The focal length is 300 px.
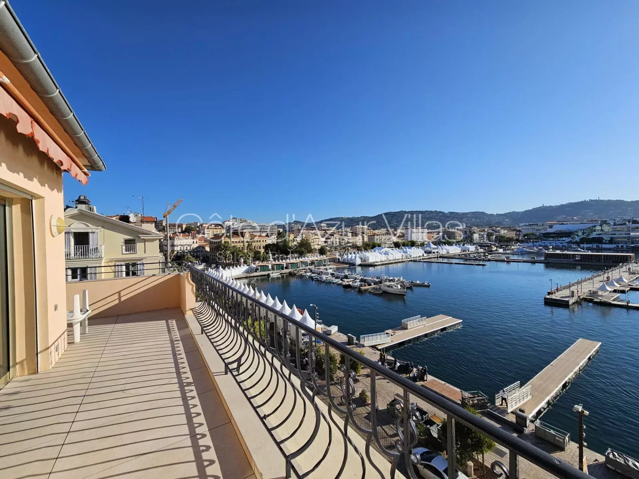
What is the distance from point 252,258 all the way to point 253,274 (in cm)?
1898

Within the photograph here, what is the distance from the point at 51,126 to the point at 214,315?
3194mm

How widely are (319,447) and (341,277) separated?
5290cm

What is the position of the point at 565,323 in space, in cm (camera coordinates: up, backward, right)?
(-782, -2759, 2301)

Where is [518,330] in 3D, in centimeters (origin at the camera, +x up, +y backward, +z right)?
(-784, -2545, 1713)

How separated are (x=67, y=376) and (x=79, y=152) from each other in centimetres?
317

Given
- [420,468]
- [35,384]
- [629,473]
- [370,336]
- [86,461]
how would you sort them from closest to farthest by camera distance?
1. [420,468]
2. [86,461]
3. [35,384]
4. [629,473]
5. [370,336]

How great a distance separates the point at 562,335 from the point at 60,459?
104 feet

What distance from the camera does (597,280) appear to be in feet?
152

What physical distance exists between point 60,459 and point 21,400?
1.38 metres

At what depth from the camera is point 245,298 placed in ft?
9.89

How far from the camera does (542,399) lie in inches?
584

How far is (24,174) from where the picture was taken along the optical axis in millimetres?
3240

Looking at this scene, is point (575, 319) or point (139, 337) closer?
point (139, 337)

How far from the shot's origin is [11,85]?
2195 mm

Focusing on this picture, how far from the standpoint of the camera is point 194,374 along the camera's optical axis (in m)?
3.49

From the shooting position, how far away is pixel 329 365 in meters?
1.80

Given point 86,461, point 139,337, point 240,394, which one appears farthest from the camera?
point 139,337

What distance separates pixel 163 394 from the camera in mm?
3072

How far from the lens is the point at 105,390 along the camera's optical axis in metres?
3.21

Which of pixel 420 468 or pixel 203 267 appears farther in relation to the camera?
pixel 203 267

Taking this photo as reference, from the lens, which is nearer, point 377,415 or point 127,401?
point 377,415

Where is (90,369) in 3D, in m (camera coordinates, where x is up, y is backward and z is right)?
(-1.65, -3.75, -2.91)
